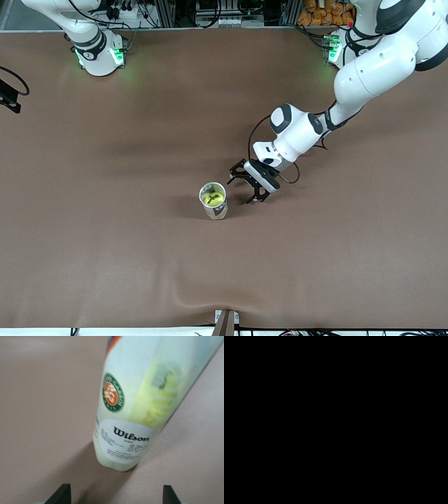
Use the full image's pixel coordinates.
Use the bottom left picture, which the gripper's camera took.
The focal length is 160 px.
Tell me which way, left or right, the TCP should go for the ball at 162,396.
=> right
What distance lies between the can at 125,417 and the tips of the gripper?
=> 9 cm
